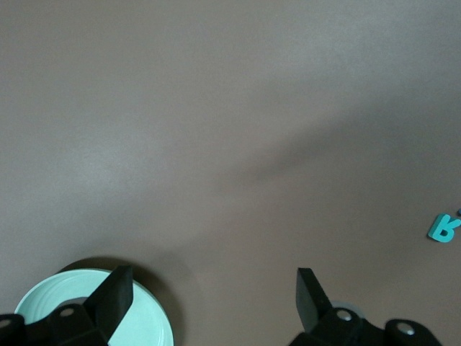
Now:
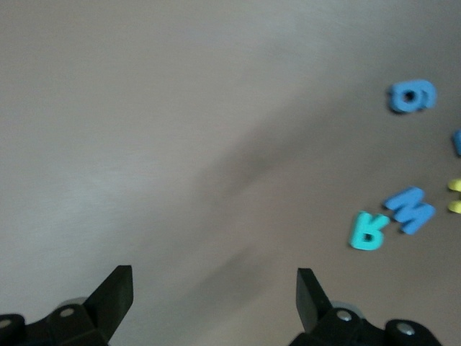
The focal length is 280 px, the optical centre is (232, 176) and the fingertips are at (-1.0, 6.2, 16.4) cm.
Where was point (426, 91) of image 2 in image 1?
out of view
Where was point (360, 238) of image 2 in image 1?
[438, 232]
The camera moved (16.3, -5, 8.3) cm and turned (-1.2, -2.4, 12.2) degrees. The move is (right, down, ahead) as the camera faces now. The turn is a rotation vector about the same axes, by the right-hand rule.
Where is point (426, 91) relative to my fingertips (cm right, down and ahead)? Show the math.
Same point in image 1: out of view, so can't triangulate
Depth by eye ≈ 22.5 cm
Right of the camera ≈ 15.8 cm
Down from the camera ≈ -6.9 cm
Offset = (right, down, depth) − fingertips = (15.8, -6.9, 22.5) − (-1.0, 6.2, 16.4) = (16.8, -13.1, 6.1) cm
Between the fingers? no
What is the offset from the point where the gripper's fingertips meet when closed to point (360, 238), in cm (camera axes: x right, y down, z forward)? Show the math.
Same point in image 1: (438, 232)
Lens distortion: small
With the camera's turn undone = (438, 232) rotated by (1.2, 2.4, -12.2) degrees = (463, 180)
Parallax in x = 463 − 360 = 103 px
Pixels from centre = 463 − 232 = 231 px
Depth = (focal length × move right − pixels from centre × move ahead) ÷ parallax = (280 × 16.3 − 231 × 8.3) ÷ 103 = (4564 − 1917.3) ÷ 103 = 2646.7 ÷ 103 = 25.7 cm
Right of the camera = (x − centre x) × depth ÷ focal length = (360 − 232) × 25.7 ÷ 280 = 11.7 cm
Down from the camera = (y − centre y) × depth ÷ focal length = (238 − 176) × 25.7 ÷ 280 = 5.7 cm
Offset = (right, down, depth) − fingertips = (11.7, 5.7, 25.7) − (-1.0, 6.2, 16.4) = (12.7, -0.5, 9.3) cm
Between the fingers? no
